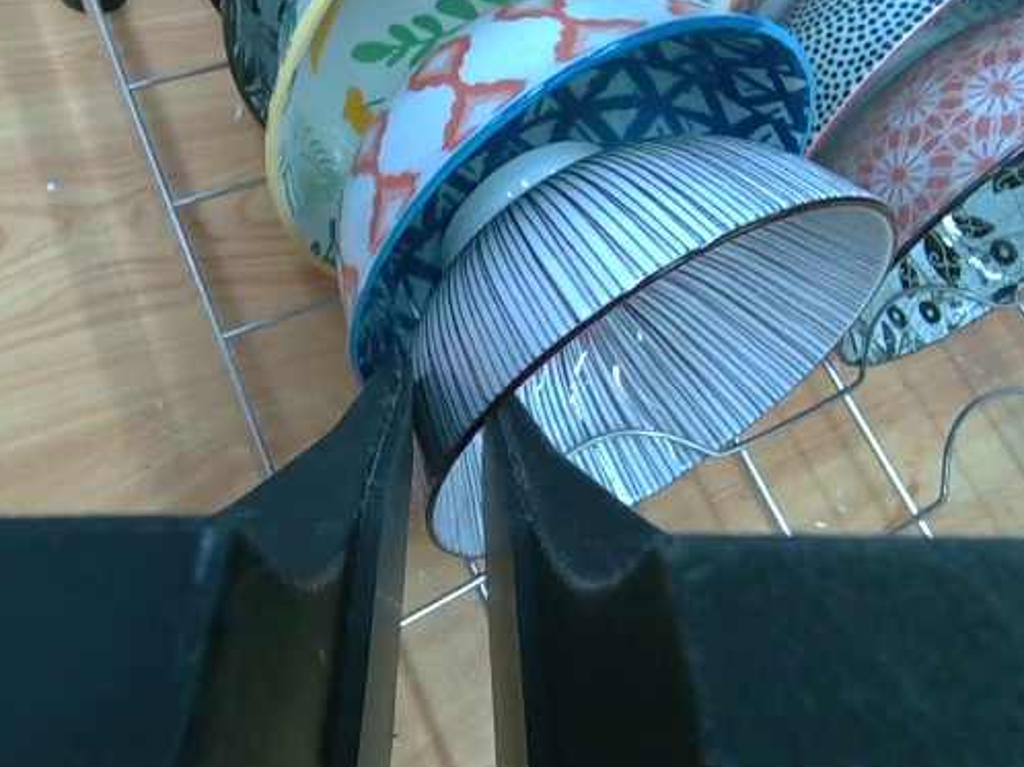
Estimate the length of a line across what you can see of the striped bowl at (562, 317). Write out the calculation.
Physical size: about 8.3 cm
Edges: (424, 451), (839, 179)
Apparent size = sqrt((839 - 424)^2 + (451 - 179)^2) = 496 px
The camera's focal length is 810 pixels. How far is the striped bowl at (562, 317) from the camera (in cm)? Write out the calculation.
Distance from the camera = focal length * physical size / apparent size = 810 * 8.3 / 496 = 13.6 cm
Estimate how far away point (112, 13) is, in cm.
27.6
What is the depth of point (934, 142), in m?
0.179
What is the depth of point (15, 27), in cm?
26.5
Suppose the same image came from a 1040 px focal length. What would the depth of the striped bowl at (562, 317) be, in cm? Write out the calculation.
Distance from the camera = focal length * physical size / apparent size = 1040 * 8.3 / 496 = 17.4 cm
